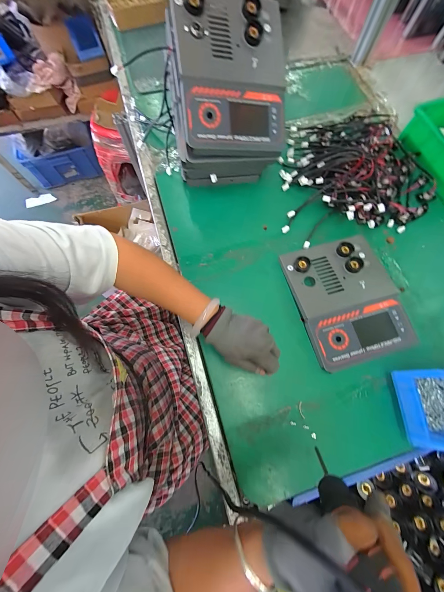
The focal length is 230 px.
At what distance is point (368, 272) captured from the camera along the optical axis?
0.418m

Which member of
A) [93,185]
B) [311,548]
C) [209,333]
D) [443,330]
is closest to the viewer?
[311,548]

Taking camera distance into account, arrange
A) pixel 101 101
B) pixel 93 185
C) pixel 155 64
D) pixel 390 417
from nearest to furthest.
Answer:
1. pixel 390 417
2. pixel 155 64
3. pixel 101 101
4. pixel 93 185

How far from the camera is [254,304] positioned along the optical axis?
0.436 m

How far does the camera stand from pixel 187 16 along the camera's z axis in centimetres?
33.9

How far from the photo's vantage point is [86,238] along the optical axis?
28.5cm

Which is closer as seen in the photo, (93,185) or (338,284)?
(338,284)

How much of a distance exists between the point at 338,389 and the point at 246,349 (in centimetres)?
20.2

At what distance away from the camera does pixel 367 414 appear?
36.5 cm

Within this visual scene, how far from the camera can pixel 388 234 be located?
0.469 meters

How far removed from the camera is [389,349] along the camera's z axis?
0.383 m

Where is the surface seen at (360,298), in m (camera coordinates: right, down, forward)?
(0.249, 0.005, 0.401)

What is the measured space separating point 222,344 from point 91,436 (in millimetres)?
172

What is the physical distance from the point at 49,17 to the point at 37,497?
5.177ft

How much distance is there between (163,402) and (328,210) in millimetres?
498

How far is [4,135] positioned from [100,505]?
1.659m

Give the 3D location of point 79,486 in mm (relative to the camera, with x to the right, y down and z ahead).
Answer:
(-119, 159, 188)

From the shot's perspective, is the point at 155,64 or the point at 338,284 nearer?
the point at 338,284

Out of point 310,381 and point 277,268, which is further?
point 277,268

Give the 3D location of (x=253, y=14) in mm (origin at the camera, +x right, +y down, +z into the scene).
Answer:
(51, -442, 361)

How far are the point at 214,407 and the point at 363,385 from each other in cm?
25.5

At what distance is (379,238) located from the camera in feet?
1.525

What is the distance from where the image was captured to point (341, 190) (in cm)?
45.9
